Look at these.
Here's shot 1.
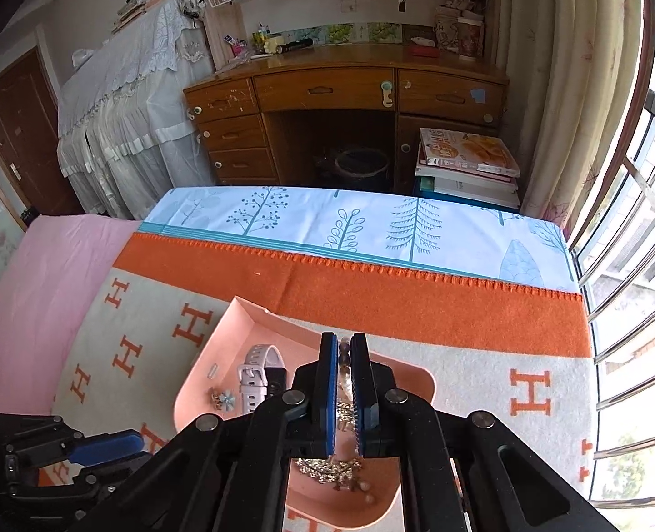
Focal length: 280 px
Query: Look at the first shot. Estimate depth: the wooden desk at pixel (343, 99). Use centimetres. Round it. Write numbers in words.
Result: Seventy-eight centimetres.
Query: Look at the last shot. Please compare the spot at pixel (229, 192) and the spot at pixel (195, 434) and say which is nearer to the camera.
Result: The spot at pixel (195, 434).
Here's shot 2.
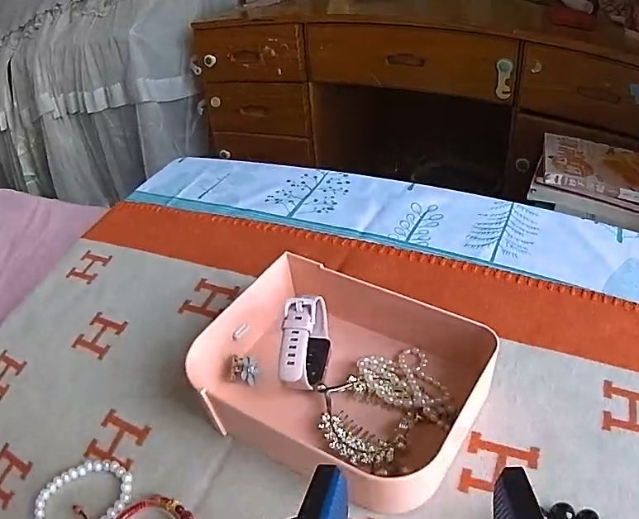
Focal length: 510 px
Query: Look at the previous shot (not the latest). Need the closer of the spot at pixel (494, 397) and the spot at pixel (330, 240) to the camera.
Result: The spot at pixel (494, 397).
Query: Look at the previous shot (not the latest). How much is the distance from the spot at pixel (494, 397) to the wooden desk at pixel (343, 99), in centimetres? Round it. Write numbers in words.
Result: Eighty-nine centimetres.
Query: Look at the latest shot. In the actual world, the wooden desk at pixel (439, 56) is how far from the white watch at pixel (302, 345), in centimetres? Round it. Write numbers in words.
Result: Ninety centimetres.
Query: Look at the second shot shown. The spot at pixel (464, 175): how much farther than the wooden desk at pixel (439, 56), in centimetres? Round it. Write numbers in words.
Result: Thirty centimetres.
